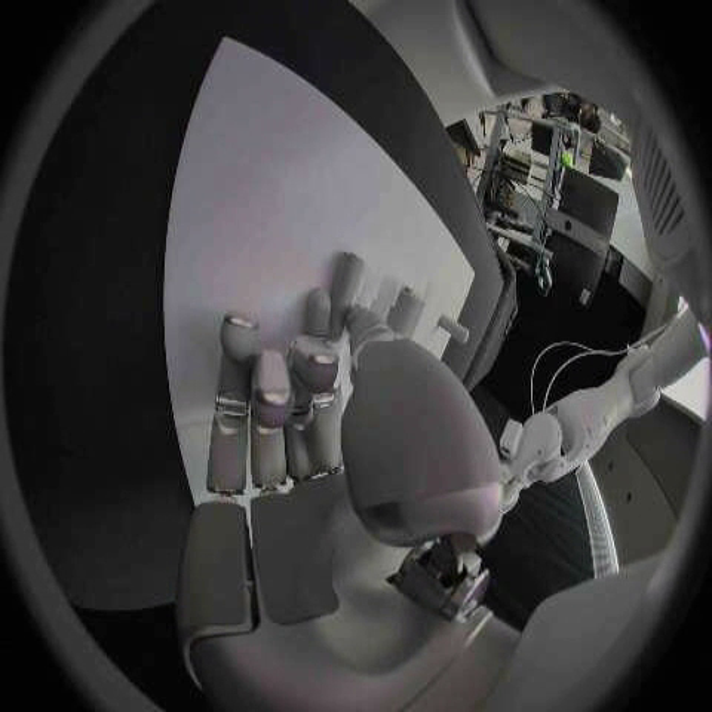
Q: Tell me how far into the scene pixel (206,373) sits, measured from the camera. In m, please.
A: 0.097 m, roughly.
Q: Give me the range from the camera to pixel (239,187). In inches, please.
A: It's 2.8 in away.
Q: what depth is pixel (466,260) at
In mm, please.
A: 250 mm.
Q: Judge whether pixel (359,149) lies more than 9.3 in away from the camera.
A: No.
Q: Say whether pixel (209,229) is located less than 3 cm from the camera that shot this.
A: No.
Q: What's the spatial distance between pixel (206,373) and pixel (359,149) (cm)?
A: About 13.9 cm.
